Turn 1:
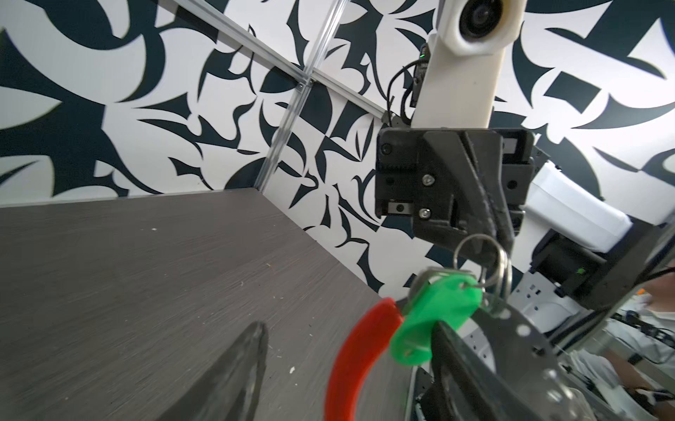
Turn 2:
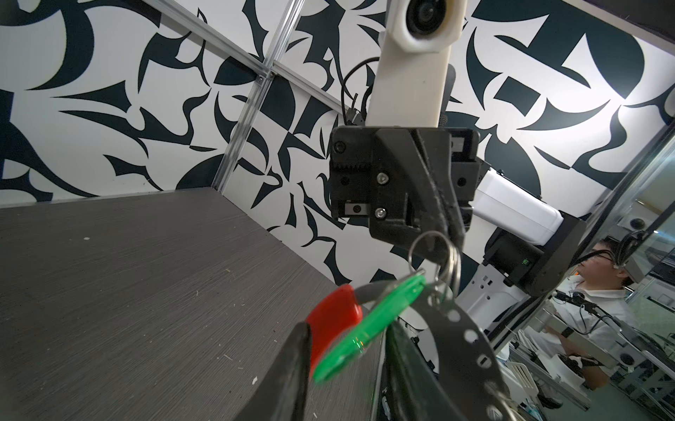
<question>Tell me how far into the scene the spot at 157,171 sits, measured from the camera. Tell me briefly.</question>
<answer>The depth is 64.7 cm.</answer>
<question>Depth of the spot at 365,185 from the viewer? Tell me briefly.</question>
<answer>16.1 cm from the camera.</answer>
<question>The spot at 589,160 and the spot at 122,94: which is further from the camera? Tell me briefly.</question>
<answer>The spot at 589,160, it's more distant.</answer>
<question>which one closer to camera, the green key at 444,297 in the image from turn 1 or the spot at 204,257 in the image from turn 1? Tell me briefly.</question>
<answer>The green key at 444,297 in the image from turn 1 is the nearer one.</answer>
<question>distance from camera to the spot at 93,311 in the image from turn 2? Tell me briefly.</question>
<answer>It's about 34.4 cm away.</answer>
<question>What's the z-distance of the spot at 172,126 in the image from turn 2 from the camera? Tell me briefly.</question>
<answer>About 62.4 cm from the camera.</answer>
